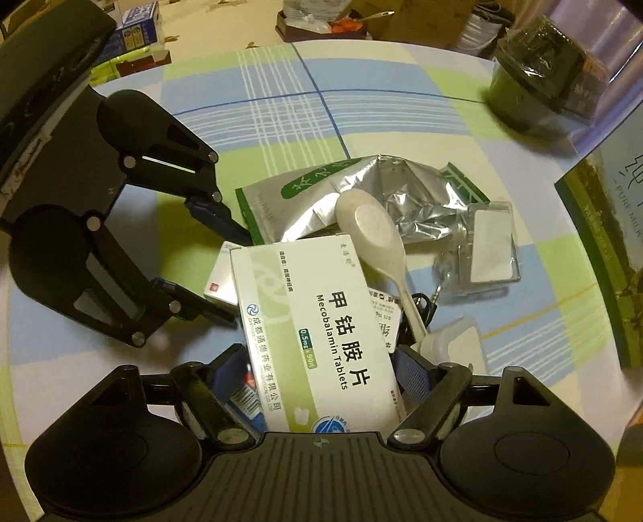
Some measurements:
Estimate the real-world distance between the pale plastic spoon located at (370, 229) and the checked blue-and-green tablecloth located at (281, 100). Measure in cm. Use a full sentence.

Between the pale plastic spoon located at (370, 229) and the checked blue-and-green tablecloth located at (281, 100), the distance is 18 centimeters.

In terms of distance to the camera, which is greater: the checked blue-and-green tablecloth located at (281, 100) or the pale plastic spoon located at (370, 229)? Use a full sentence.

Of the checked blue-and-green tablecloth located at (281, 100) and the pale plastic spoon located at (370, 229), the more remote from the camera is the checked blue-and-green tablecloth.

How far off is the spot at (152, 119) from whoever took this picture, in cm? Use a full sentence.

From the viewpoint of this photo, the spot at (152, 119) is 13 centimeters away.

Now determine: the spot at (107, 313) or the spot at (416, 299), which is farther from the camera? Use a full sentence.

Between the spot at (107, 313) and the spot at (416, 299), the greater distance from the camera belongs to the spot at (416, 299).

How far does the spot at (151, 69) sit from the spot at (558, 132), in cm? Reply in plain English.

Straight-line distance, the spot at (558, 132) to the spot at (151, 69): 56 centimeters.

